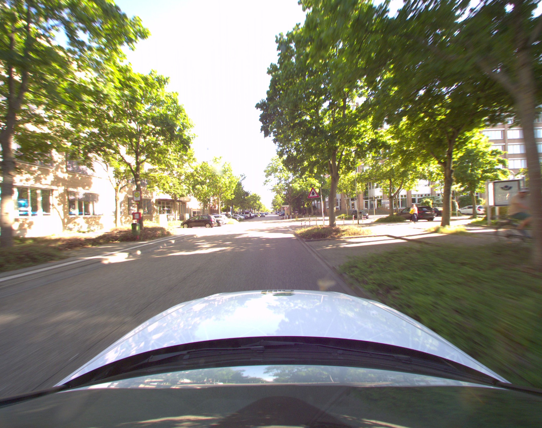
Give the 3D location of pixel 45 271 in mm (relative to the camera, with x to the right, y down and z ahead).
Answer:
(-6540, 1639, 5771)

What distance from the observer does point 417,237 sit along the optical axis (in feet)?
29.3

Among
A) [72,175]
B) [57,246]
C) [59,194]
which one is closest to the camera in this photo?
[57,246]

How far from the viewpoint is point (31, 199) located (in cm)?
1770

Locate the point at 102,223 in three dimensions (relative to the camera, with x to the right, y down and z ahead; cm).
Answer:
(-1862, 113, 2196)

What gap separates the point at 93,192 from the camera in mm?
20690

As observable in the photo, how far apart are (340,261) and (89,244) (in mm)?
12135

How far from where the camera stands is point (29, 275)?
5425 mm

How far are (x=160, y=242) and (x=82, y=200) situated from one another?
14.9 meters

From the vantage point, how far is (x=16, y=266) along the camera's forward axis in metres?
6.03

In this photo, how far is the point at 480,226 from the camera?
10.9 metres

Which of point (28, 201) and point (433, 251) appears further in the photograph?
point (28, 201)

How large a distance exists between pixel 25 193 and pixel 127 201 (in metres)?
8.63

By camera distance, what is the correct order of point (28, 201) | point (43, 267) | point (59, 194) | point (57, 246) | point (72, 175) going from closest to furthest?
point (43, 267)
point (57, 246)
point (28, 201)
point (59, 194)
point (72, 175)

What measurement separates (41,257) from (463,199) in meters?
59.3

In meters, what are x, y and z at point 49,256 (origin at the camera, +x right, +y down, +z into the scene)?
(-7.84, 1.51, 7.08)

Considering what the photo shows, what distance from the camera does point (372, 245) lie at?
823 centimetres

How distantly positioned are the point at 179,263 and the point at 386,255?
5.82m

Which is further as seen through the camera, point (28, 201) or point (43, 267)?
point (28, 201)

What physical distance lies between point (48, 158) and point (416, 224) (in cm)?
2370

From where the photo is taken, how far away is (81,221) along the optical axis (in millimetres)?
19475

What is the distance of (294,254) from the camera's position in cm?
754

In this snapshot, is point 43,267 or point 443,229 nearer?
point 43,267
